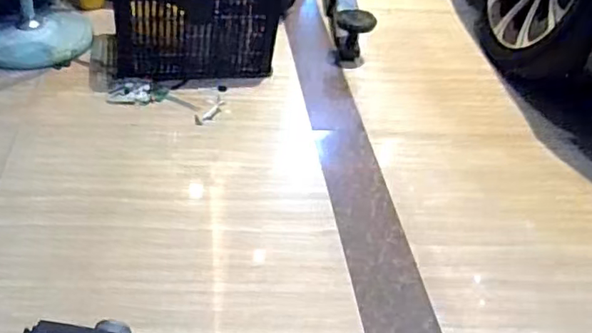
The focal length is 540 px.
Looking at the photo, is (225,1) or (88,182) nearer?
(88,182)

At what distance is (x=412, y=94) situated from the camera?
6.151 ft

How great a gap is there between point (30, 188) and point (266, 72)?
85.8cm

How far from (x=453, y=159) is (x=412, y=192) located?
194mm

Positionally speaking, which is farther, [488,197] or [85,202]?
[488,197]

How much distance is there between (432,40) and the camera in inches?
85.93

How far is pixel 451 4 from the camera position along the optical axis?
2.352 meters

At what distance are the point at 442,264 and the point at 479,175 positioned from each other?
1.175ft

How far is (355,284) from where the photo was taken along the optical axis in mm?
1176

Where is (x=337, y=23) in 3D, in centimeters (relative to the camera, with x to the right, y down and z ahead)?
(13.3, -49.8, 200.4)

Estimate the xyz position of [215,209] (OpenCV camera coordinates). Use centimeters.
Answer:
(-19.2, 10.3, 126.7)

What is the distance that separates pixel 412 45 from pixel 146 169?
1.212 meters

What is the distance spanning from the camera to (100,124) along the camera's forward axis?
1.497 metres

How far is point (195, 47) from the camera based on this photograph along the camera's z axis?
1715mm

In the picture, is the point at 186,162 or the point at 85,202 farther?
the point at 186,162

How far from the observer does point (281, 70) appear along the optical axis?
1.865m

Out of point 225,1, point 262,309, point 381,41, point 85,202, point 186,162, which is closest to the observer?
point 262,309

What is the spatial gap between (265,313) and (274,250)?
0.172 meters

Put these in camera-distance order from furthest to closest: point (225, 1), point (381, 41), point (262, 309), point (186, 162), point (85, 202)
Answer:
point (381, 41), point (225, 1), point (186, 162), point (85, 202), point (262, 309)

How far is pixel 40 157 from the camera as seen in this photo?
1.360 meters

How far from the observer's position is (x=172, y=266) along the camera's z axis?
1.113 metres

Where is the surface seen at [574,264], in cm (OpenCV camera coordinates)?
(58.5, 21.5, 127.1)

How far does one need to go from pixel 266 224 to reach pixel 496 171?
0.678 meters
